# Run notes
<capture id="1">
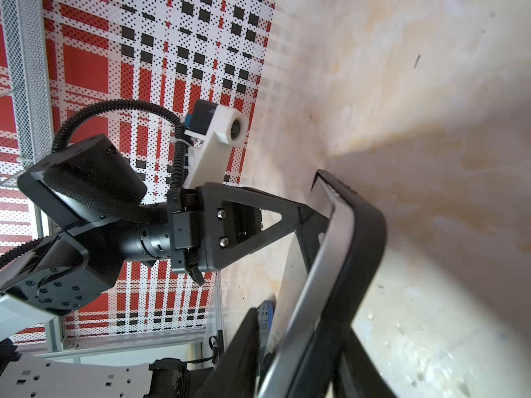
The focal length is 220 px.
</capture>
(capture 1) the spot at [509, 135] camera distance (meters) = 0.075
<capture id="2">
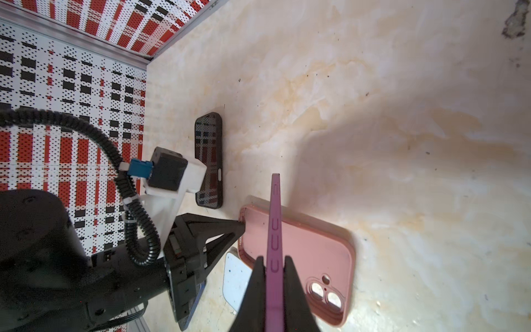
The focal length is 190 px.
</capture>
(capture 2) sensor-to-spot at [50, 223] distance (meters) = 0.113
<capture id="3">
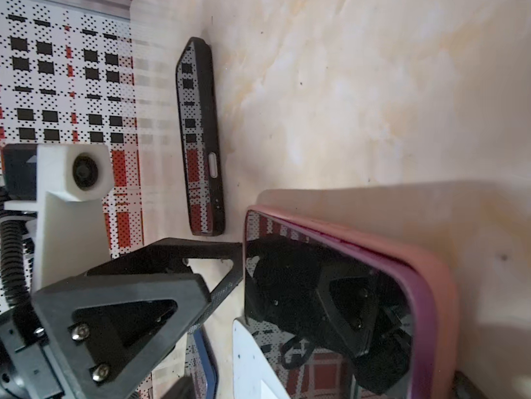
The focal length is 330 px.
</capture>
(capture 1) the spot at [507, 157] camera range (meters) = 0.075
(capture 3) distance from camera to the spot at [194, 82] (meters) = 0.277
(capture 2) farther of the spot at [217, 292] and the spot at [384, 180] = spot at [217, 292]
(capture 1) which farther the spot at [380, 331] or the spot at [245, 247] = spot at [245, 247]
